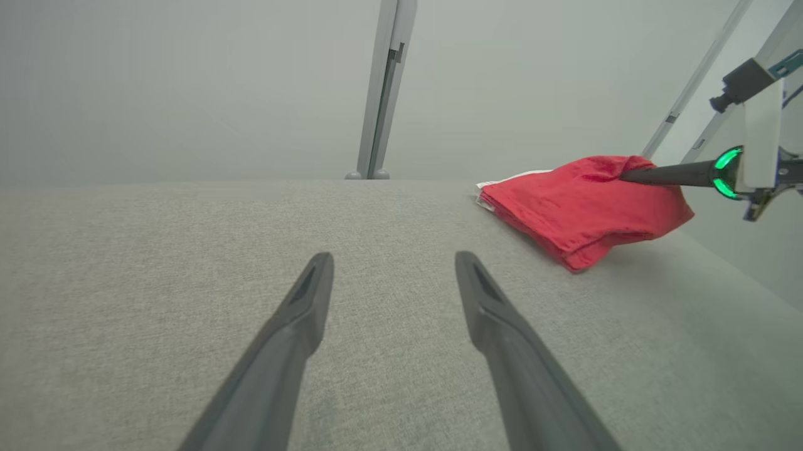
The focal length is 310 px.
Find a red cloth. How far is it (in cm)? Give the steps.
Position in the image: (584, 212)
Endpoints: (522, 231), (678, 187)
Size in the image = sqrt((678 - 522)^2 + (231 - 187)^2) = 162 px
True size ≈ 16.0 cm
Depth = focal length * true size / size in the image = 310 * 16.0 / 162 = 30.6 cm
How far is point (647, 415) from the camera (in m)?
0.193
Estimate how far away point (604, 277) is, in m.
0.306
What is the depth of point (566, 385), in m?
0.060
